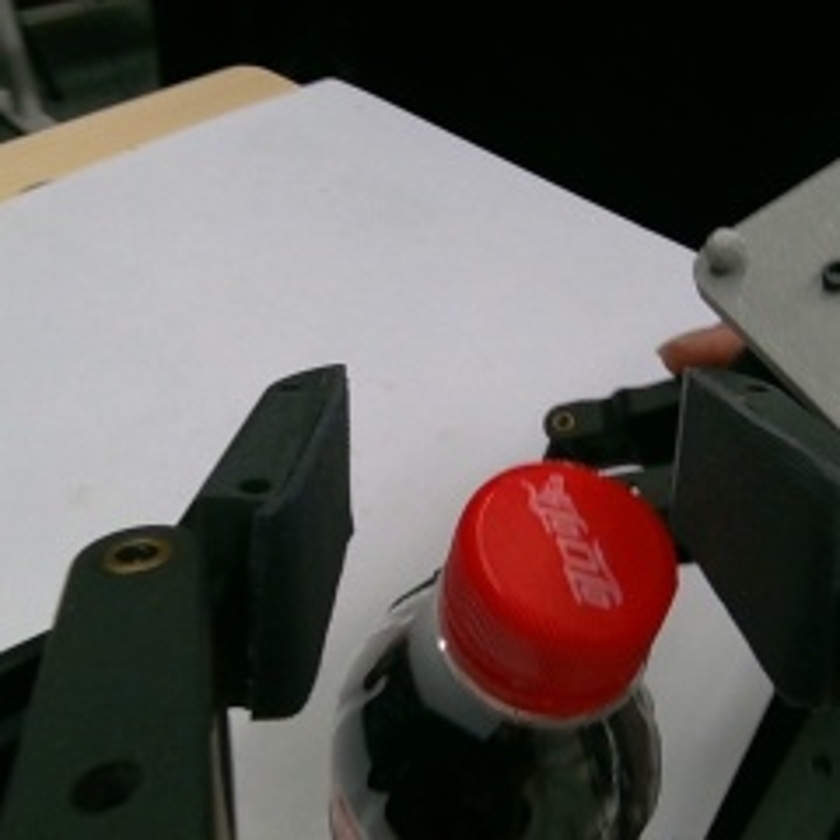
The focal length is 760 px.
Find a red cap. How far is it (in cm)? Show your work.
Position in the image: (561, 565)
Opposite edges: (504, 705), (602, 476)
Size in pixels = √((602 − 504)² + (705 − 476)²) = 249 px
True size ≈ 3.5 cm
Distance from the camera = focal length × true size / size in pixels = 760 × 3.5 / 249 = 10.7 cm
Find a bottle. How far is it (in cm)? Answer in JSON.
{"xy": [495, 729], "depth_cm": 11.2}
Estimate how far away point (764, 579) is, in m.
0.09
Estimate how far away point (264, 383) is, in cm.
38.9
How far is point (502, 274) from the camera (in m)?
0.48
